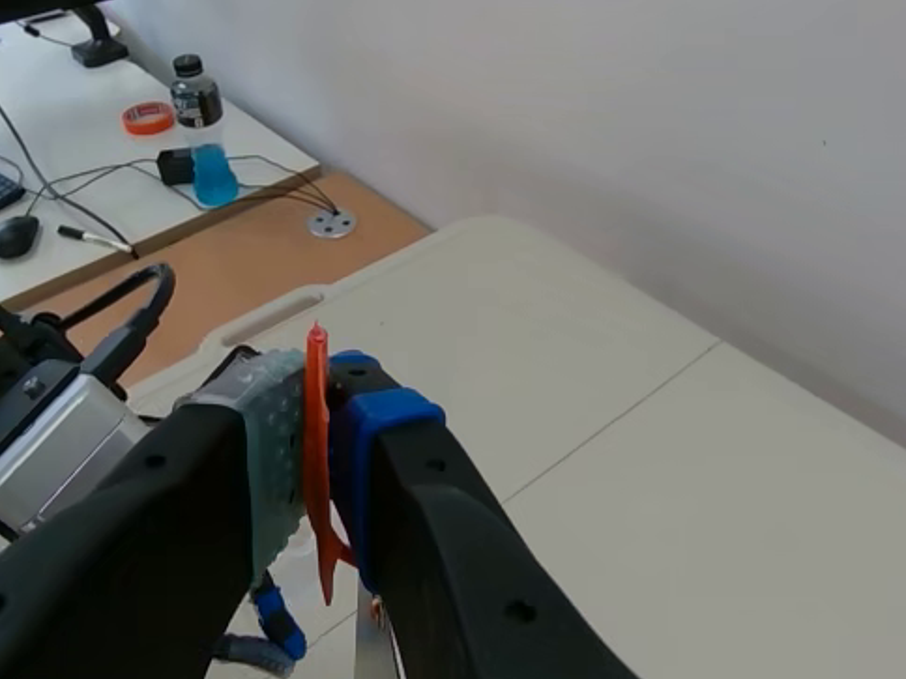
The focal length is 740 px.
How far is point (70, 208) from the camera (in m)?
1.169
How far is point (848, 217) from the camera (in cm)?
60.4
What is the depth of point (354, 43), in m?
1.040
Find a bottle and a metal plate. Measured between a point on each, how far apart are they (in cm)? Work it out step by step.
Bottle: at (197, 94), depth ≈ 103.5 cm
Metal plate: at (326, 225), depth ≈ 112.5 cm
Gap in the image plane ≈ 24.5 cm
Depth gap = 112.5 - 103.5 = 9.0 cm
Total distance = sqrt(gap in the image plane^2 + depth gap^2) = sqrt(24.5^2 + 9.0^2) = 26.1 cm
